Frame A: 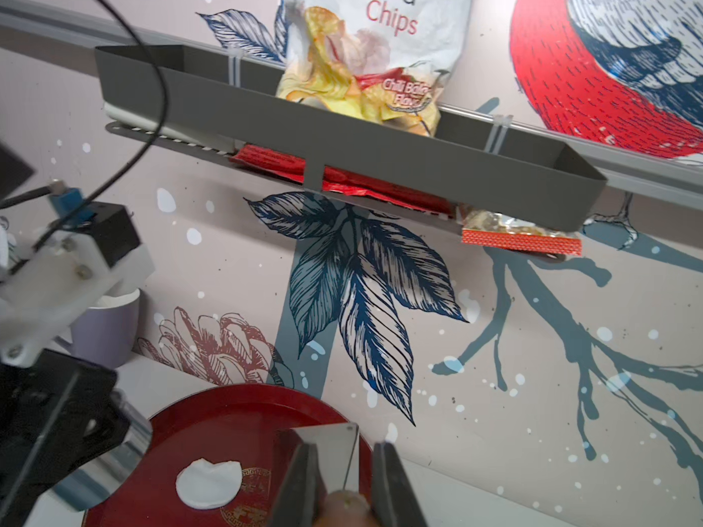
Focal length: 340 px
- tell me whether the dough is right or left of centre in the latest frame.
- left
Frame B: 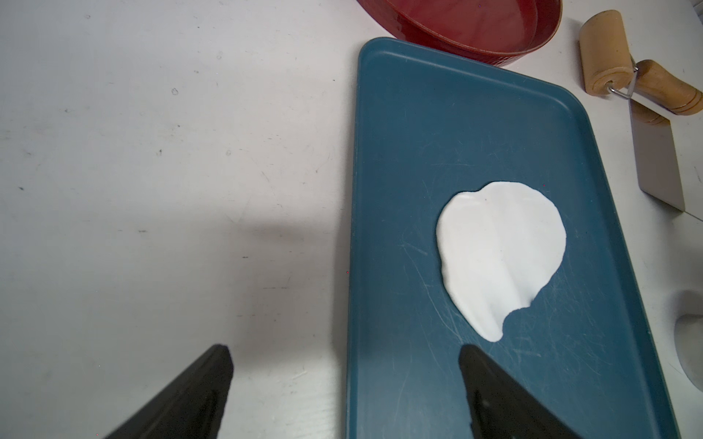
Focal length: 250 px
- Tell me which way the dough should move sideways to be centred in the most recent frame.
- left
